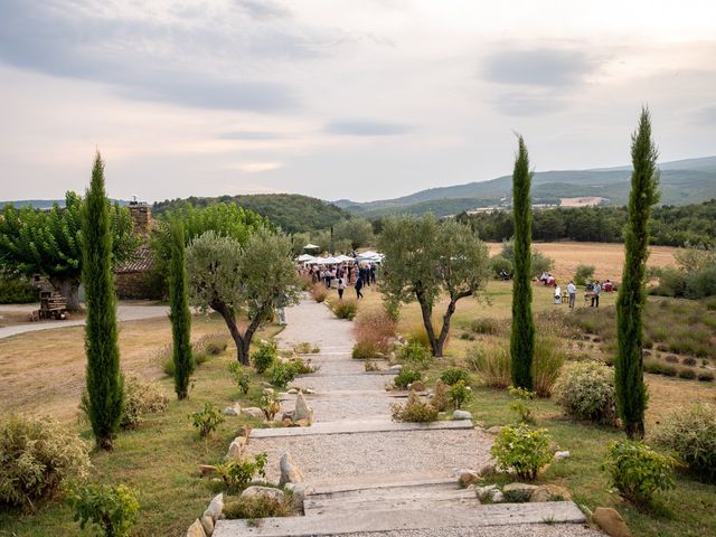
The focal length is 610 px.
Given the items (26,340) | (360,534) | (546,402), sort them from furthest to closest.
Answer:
1. (26,340)
2. (546,402)
3. (360,534)

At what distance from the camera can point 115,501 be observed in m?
5.08

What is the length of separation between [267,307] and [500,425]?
8635mm

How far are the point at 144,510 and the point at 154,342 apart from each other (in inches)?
631

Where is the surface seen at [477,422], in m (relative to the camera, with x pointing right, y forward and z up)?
(1.84, 9.39, -2.38)

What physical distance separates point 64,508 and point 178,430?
9.31 feet

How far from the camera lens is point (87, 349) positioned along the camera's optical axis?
8055 mm

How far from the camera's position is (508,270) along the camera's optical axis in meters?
42.0

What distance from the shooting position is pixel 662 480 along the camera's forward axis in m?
5.69

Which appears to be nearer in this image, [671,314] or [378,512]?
[378,512]

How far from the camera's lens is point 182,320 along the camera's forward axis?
36.7 feet

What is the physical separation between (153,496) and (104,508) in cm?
135

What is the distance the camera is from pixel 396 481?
6789 mm

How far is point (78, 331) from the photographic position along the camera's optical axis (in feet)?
79.9

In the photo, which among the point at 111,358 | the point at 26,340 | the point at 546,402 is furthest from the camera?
the point at 26,340

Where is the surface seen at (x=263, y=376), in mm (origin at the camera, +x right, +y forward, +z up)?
(-2242, 14422, -2561)

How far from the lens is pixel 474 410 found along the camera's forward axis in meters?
10.4

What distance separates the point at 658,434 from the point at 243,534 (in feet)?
16.0

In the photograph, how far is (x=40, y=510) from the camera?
239 inches

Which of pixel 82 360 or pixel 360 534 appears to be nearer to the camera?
pixel 360 534

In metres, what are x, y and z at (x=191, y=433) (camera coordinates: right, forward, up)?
(-2.37, 8.68, -2.36)

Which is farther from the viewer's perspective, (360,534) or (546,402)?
(546,402)

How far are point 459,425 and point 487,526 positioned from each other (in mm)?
3849
